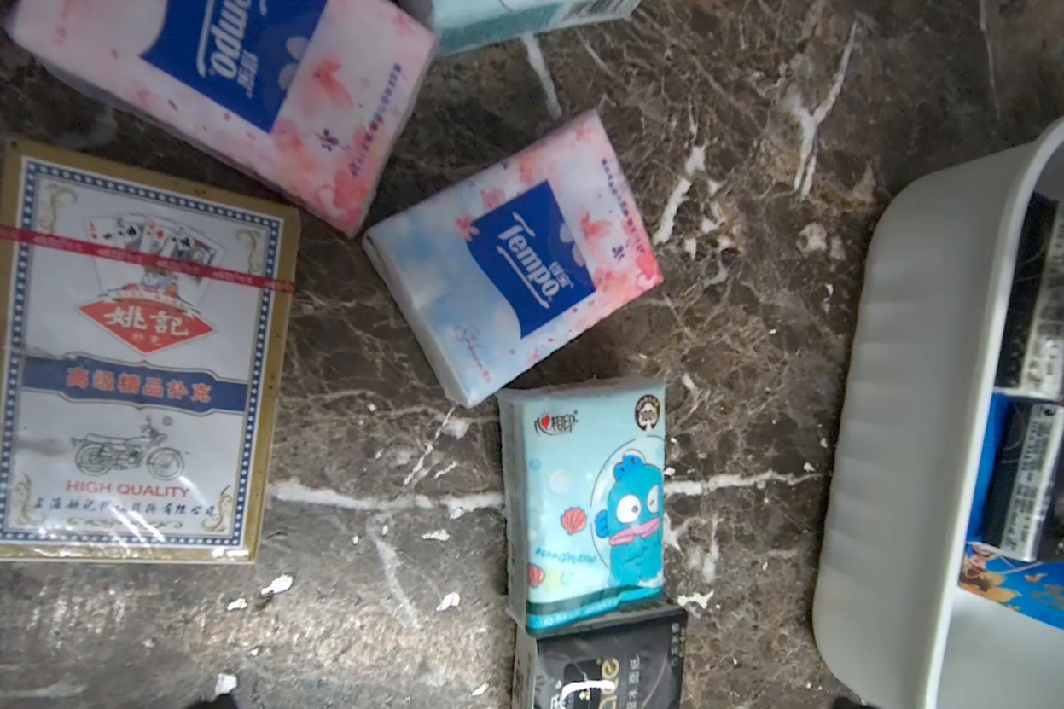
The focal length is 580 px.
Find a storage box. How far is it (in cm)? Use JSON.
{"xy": [886, 441], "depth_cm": 23.0}
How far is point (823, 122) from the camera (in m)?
0.237
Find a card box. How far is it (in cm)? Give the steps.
Pixel: (132, 354)
Endpoints: (118, 560), (151, 173)
Apparent span = √((151 - 118)² + (560 - 173)²) = 388 px
Physical span ≈ 8.7 cm
Depth = focal length × physical span / apparent span = 580 × 8.7 / 388 = 13.0 cm
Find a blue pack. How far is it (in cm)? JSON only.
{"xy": [1045, 584], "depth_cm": 27.4}
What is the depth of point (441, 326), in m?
0.154
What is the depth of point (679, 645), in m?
0.212
